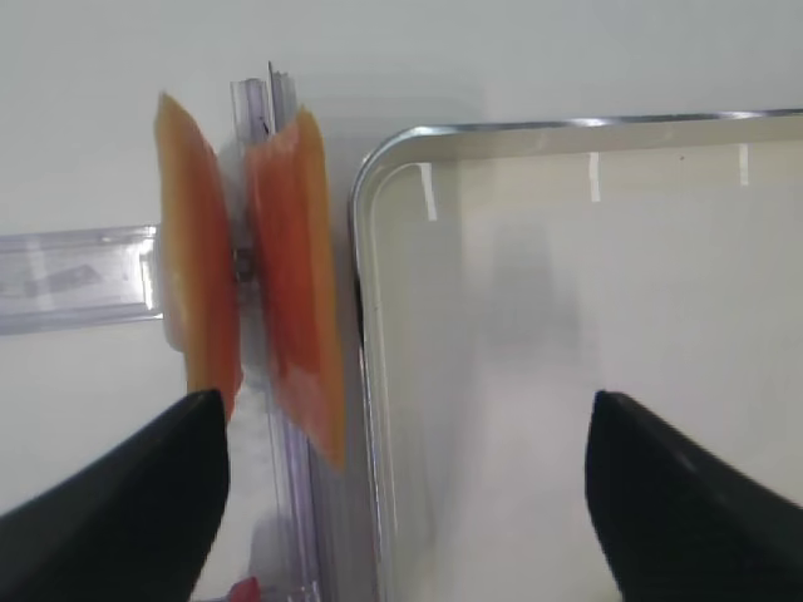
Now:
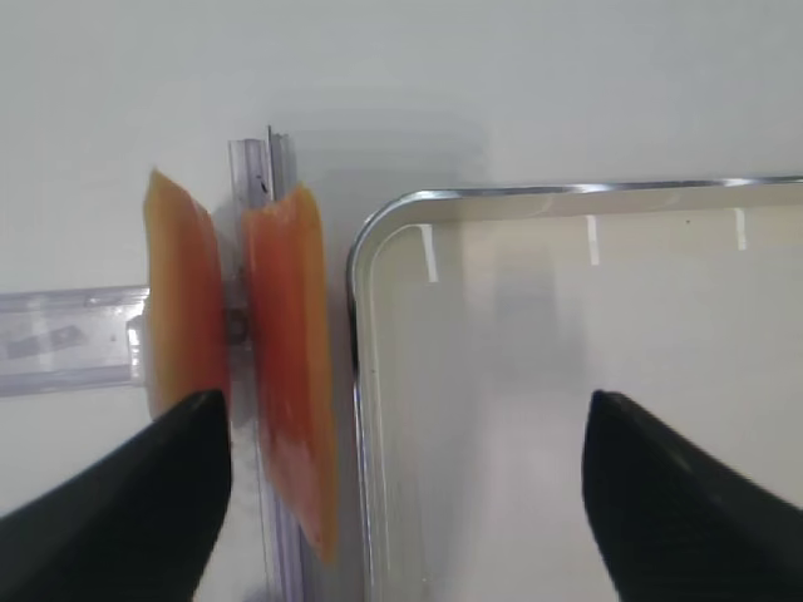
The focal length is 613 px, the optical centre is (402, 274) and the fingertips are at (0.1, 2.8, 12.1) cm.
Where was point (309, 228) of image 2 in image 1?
[312, 152]
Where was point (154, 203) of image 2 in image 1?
[165, 127]
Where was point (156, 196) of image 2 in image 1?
[166, 119]
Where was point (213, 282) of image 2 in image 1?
[220, 220]
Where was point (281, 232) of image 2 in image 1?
[285, 162]
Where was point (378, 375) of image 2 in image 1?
[380, 312]
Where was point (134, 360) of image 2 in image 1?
[149, 296]
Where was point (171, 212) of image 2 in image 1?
[180, 135]
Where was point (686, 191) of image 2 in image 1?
[679, 125]
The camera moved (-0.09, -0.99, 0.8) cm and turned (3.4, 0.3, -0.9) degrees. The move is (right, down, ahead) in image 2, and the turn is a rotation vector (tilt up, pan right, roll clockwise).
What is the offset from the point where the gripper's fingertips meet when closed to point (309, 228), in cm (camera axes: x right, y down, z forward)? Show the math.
In image 1: (312, 152)
Lens distortion: small
Without the rotation = (312, 152) rotated by (-3.4, -0.3, 0.9) degrees = (311, 188)
Shift in y = 188 - 228 = -40 px
Pixels from centre = 188 - 274 = -86 px
Depth = (focal length * move down - pixels from centre * move ahead) / shift = (613 * (-0.99) - (-86) * 0.8) / (-40) = (-606.87 - (-68.8)) / (-40) = -538.07 / (-40) = 13.5 cm
Right of the camera = (x - centre x) * depth / focal length = (309 - 402) * 13.5 / 613 = -2.0 cm
Down from the camera = (y - centre y) * depth / focal length = (228 - 274) * 13.5 / 613 = -1.0 cm
From the fingertips = (right, down, depth) - fingertips = (-2.0, -1.0, 13.5) - (0.1, 2.8, 12.1) = (-2.1, -3.8, 1.4) cm
If I closed now, would that point be between the fingertips? no
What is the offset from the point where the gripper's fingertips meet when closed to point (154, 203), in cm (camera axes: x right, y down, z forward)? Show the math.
In image 1: (165, 127)
Lens distortion: small
Without the rotation = (165, 127) rotated by (-3.4, -0.3, 0.9) degrees = (166, 161)
Shift in y = 161 - 203 = -42 px
Pixels from centre = 161 - 274 = -113 px
Depth = (focal length * move down - pixels from centre * move ahead) / shift = (613 * (-0.99) - (-113) * 0.8) / (-42) = (-606.87 - (-90.4)) / (-42) = -516.47 / (-42) = 12.3 cm
Right of the camera = (x - centre x) * depth / focal length = (154 - 402) * 12.3 / 613 = -5.0 cm
Down from the camera = (y - centre y) * depth / focal length = (203 - 274) * 12.3 / 613 = -1.4 cm
From the fingertips = (right, down, depth) - fingertips = (-5.0, -1.4, 12.3) - (0.1, 2.8, 12.1) = (-5.1, -4.2, 0.2) cm
If I closed now, would that point be between the fingertips? no
